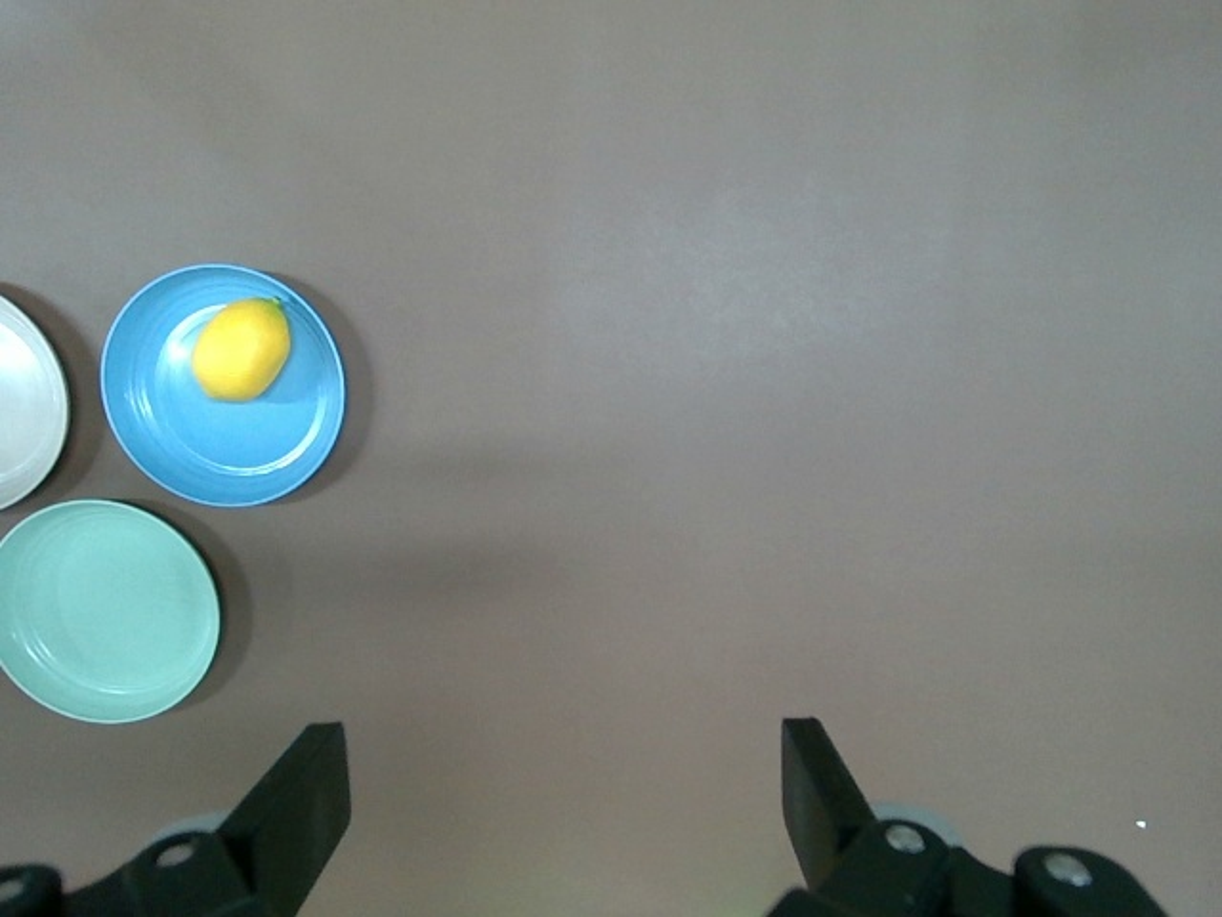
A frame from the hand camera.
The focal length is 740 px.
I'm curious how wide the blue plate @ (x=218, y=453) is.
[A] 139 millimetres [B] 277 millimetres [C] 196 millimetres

[C]

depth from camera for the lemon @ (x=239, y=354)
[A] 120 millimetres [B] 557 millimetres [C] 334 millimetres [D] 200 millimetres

[B]

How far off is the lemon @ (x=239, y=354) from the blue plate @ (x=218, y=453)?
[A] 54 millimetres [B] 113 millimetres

[B]

